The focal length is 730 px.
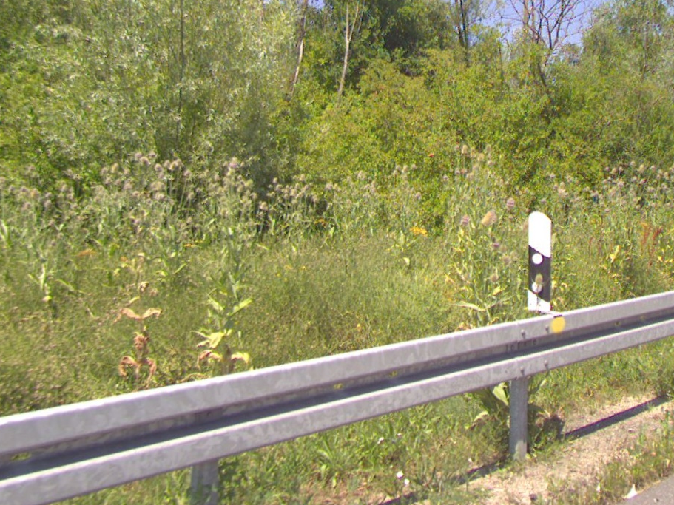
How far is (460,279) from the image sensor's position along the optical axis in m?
6.80

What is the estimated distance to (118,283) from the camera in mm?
6305

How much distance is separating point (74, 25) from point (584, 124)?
15.4 meters

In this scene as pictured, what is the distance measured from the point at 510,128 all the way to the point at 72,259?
11.8 meters

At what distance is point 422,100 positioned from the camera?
55.0 ft

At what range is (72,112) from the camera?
37.3ft

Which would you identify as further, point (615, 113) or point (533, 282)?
point (615, 113)

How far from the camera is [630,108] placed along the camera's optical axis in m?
22.8

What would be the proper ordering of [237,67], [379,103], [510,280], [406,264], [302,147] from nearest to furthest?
[510,280] < [406,264] < [237,67] < [302,147] < [379,103]

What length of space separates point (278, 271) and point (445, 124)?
1335 cm

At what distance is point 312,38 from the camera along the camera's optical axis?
2197cm

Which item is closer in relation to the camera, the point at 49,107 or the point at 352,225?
the point at 352,225

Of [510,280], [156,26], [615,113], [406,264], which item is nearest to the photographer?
[510,280]

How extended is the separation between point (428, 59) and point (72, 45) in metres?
9.80

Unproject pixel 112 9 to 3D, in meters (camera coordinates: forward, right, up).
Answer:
(11.24, -3.49, 3.65)

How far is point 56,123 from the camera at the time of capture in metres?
11.2

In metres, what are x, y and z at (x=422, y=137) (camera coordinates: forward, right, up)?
(16.48, 1.96, 2.53)

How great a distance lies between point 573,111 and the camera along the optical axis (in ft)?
75.3

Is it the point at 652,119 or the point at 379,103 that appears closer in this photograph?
the point at 379,103

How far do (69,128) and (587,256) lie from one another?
24.8ft

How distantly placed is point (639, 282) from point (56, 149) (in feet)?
26.3

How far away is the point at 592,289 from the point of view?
7.45 m

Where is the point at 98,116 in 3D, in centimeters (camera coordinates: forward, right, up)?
(1050, -340, 188)
